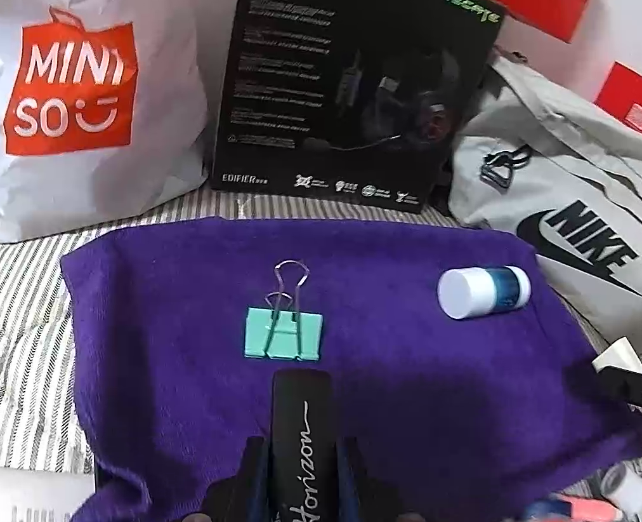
Question: From where this photo was taken, how far away is the mint-green binder clip in cm? Return JSON.
Answer: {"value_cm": 21.1}

Question: how far is the purple fuzzy cloth at 205,390 from the surface at 231,403 in real life
Answer in cm. Return JSON.
Answer: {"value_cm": 1.5}

